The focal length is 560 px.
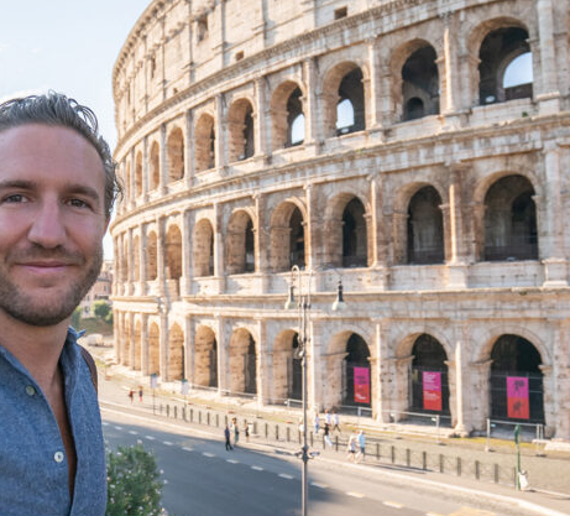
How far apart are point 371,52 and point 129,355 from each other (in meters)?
23.1

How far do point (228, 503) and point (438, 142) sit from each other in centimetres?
1382

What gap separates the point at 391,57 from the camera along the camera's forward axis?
21.8m

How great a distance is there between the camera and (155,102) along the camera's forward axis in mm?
31760

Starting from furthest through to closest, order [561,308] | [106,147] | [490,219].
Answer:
[490,219] > [561,308] > [106,147]

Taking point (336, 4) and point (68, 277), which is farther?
point (336, 4)

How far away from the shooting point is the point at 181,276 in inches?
1180

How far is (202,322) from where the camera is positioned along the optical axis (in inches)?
1045

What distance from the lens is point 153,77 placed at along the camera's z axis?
32.1 metres

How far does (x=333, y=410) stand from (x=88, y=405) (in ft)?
69.9

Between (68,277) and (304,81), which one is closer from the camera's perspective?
(68,277)

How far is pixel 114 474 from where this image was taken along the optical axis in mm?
10160

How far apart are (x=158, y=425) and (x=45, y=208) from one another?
78.0 ft

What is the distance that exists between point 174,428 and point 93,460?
74.7 feet

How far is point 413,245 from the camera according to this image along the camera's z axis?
23529 mm

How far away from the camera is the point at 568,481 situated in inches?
641

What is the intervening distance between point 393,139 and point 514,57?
596 centimetres

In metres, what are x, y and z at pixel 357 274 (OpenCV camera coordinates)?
(2.69, 0.62, 21.52)

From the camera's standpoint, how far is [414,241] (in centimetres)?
2352

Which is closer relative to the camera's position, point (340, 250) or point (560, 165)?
point (560, 165)

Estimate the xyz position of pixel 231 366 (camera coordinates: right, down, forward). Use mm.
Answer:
(-2500, 5016, 25362)

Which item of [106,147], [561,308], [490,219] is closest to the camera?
[106,147]

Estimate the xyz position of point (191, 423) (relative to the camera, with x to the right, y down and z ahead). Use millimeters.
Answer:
(-4089, 7152, 23511)
